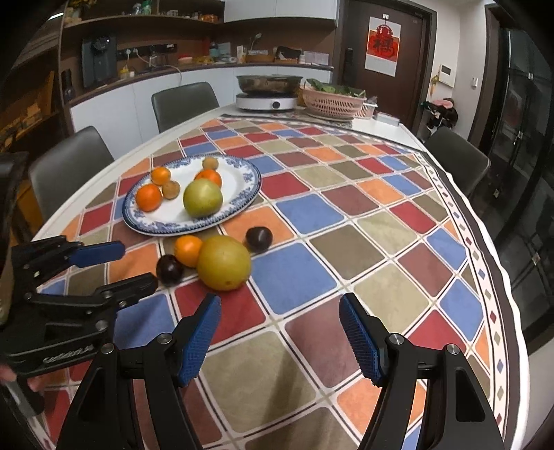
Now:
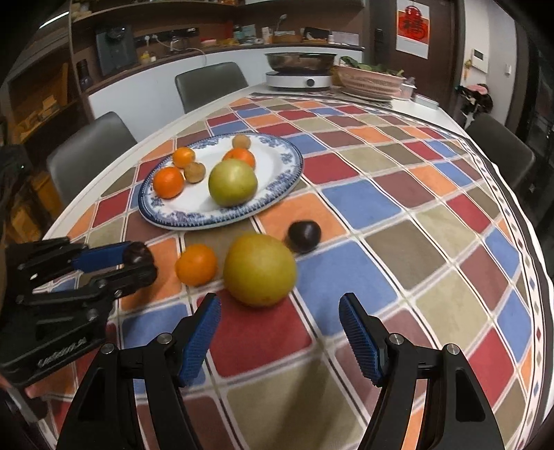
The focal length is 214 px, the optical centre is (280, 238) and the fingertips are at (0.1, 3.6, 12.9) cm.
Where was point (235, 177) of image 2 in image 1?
[205, 193]
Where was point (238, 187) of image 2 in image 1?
[207, 202]
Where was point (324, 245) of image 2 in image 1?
[275, 247]
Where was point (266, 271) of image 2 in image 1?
[227, 261]
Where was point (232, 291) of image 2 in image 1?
[202, 279]
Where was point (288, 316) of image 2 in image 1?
[245, 298]
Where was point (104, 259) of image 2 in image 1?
[95, 256]
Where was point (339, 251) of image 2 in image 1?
[287, 251]
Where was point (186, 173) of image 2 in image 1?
[163, 190]
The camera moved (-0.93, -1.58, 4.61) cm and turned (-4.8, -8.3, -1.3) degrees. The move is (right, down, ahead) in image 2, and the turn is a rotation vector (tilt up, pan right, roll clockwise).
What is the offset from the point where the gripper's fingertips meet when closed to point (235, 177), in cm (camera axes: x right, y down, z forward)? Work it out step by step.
Match in image 1: (205, 193)
Lens distortion: small
Corrected for the turn = (205, 193) rotated by (4.8, 8.3, 1.3) degrees = (238, 175)
Parallax in x = 238 − 235 = 3 px, too small to triangulate
Depth by eye ≈ 18.4 cm
Right of the camera ≈ -4.0 cm
Down from the camera ≈ -5.5 cm
From the fingertips = (right, down, depth) − fingertips = (-4.0, -5.5, 18.4) − (0.1, 3.6, 12.9) = (-4.1, -9.1, 5.5) cm
If I closed now, would that point be between the fingertips? no
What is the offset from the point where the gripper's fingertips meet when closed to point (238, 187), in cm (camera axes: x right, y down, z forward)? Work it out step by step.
Match in image 1: (207, 202)
Lens distortion: small
Corrected for the turn = (207, 202) rotated by (4.8, 8.3, 1.3) degrees = (240, 184)
Parallax in y = 184 − 187 = -3 px, too small to triangulate
Depth by eye ≈ 18.5 cm
Right of the camera ≈ -3.7 cm
Down from the camera ≈ -4.6 cm
From the fingertips = (right, down, depth) − fingertips = (-3.7, -4.6, 18.5) − (0.1, 3.6, 12.9) = (-3.8, -8.2, 5.6) cm
If I closed now, would that point be between the fingertips? no
